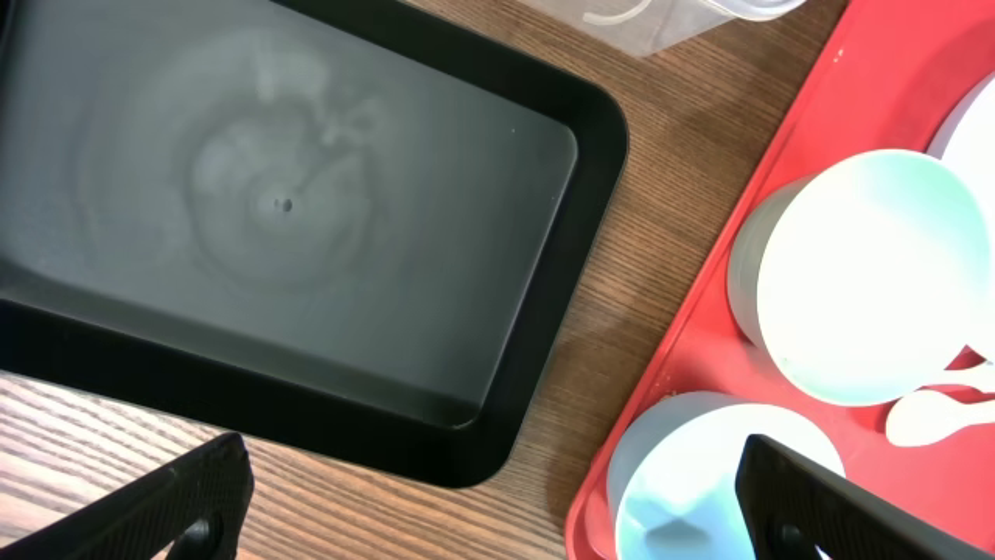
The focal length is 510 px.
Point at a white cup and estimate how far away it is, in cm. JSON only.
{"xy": [862, 259], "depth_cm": 27.3}
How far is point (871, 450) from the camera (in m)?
0.302
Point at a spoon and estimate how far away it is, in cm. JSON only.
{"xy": [927, 417], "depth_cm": 29.3}
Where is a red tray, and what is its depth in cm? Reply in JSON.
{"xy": [907, 56], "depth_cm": 26.2}
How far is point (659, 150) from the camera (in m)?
0.256
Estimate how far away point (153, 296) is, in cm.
23.4
